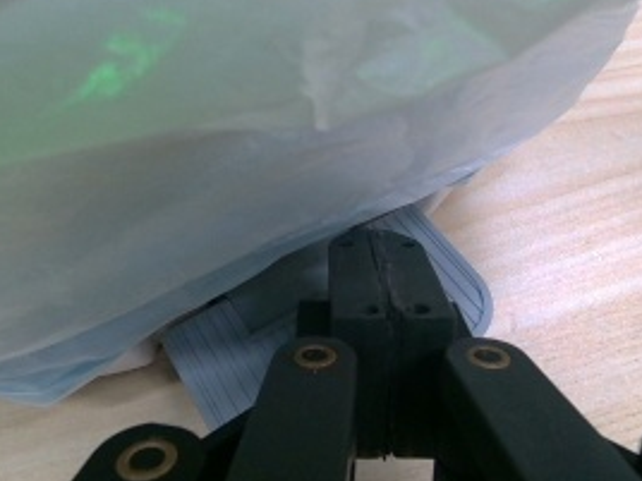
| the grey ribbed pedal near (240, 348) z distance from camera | 10 centimetres. |
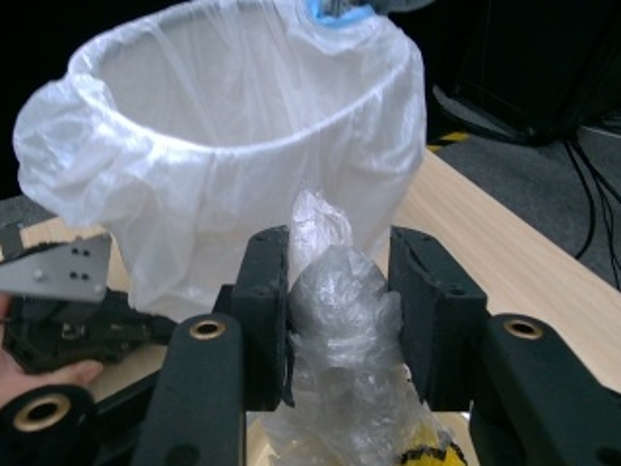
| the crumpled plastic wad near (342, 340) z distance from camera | 9 centimetres. |
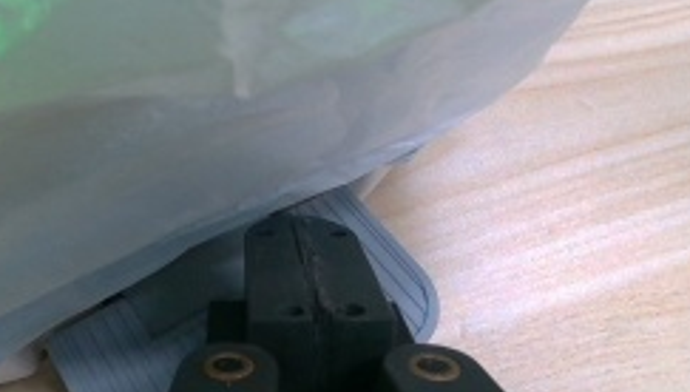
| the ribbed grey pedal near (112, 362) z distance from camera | 9 centimetres. |
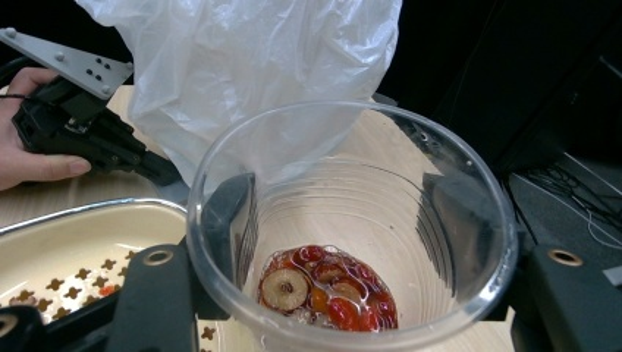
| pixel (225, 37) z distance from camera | 21 centimetres. |
